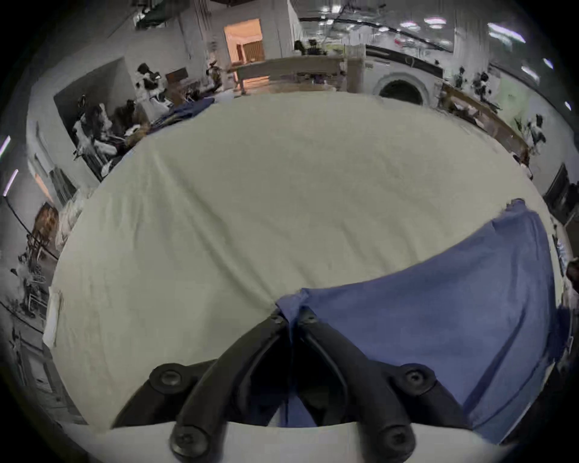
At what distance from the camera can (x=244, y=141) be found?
0.911ft

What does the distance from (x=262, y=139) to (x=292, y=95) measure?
0.422m

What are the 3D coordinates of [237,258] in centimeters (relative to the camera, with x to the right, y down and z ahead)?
(-4.7, 2.4, 14.9)

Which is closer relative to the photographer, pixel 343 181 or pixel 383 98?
pixel 343 181

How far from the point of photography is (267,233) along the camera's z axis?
163 millimetres

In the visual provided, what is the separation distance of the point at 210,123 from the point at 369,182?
43.9cm

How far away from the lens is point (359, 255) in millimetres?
143

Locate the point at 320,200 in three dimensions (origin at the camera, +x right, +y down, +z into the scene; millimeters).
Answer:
(33, -34, 180)

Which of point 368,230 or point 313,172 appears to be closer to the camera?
point 368,230

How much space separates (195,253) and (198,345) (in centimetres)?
8.8

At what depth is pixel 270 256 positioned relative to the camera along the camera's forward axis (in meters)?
0.149

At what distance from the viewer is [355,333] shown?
0.421 feet

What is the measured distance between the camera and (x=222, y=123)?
0.365 metres

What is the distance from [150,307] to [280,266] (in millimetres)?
140

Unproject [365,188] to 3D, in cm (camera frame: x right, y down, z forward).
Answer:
(8.9, -5.2, 18.7)

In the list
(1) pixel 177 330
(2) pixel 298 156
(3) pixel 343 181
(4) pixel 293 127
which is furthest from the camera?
(4) pixel 293 127

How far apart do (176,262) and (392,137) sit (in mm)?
400

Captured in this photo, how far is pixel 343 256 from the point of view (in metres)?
0.144

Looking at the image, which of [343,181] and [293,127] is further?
[293,127]

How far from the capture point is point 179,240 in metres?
0.164

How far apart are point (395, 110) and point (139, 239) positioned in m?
0.694

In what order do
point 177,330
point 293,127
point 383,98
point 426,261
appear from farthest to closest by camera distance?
point 383,98
point 293,127
point 426,261
point 177,330

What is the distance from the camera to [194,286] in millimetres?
136
